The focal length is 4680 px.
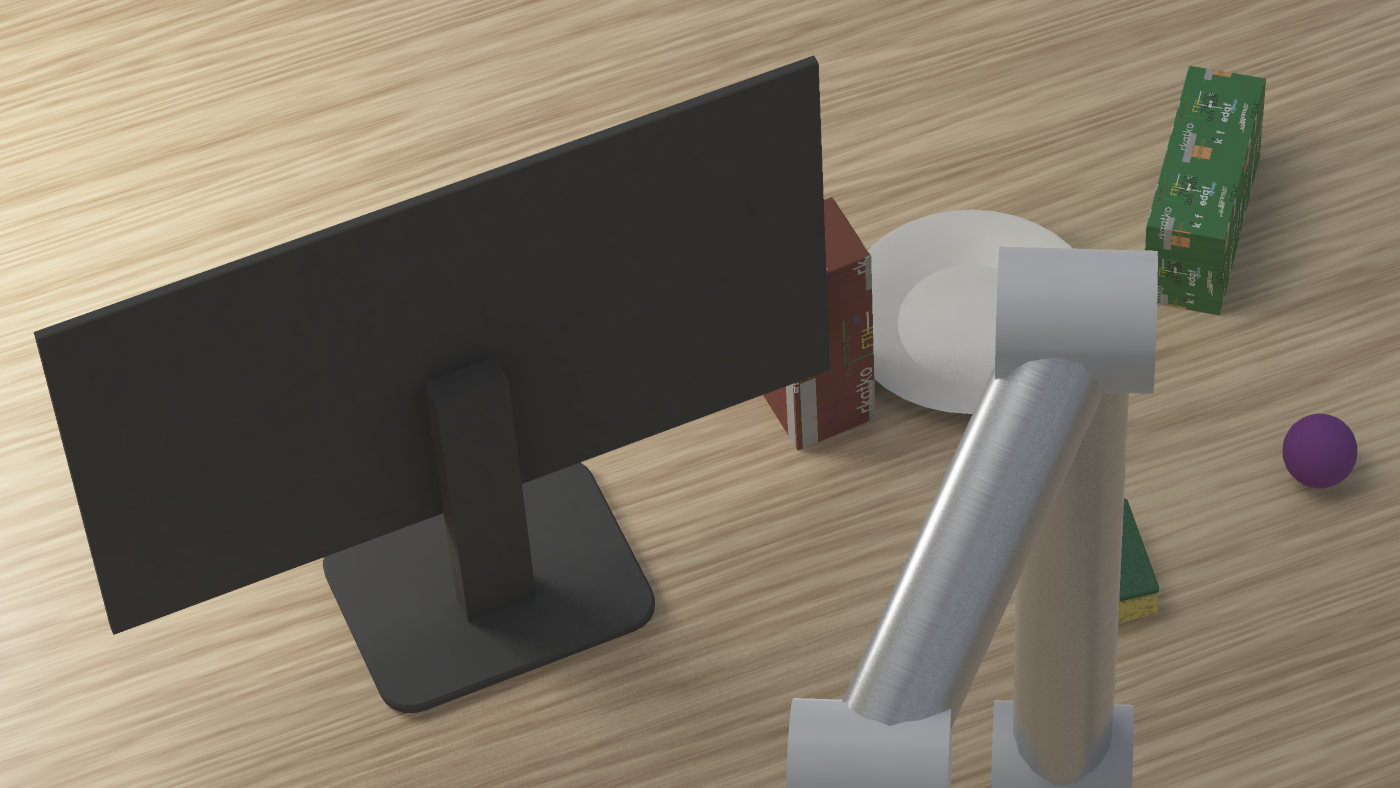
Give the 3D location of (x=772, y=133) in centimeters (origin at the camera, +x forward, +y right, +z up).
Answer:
(326.6, 5.1, 18.2)

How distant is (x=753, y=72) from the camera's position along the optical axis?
384.4 centimetres

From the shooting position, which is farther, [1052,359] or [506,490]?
[506,490]

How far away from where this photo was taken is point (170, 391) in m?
3.210

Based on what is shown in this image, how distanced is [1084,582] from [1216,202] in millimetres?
695

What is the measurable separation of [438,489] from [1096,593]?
0.609m

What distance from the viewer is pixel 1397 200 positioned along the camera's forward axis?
146.97 inches

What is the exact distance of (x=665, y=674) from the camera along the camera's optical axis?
349.3 centimetres

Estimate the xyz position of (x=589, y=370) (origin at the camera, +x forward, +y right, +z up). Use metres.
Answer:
(3.386, -0.080, 0.017)

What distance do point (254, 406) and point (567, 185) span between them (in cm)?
27.0

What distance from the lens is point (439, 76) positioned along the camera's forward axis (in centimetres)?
385.7

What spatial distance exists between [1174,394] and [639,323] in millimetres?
489

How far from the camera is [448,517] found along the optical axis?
3427 mm

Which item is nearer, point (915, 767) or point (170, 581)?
point (915, 767)

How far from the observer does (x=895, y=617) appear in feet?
9.184

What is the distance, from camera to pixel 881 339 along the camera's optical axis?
12.006ft

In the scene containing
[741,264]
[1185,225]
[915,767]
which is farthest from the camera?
[1185,225]
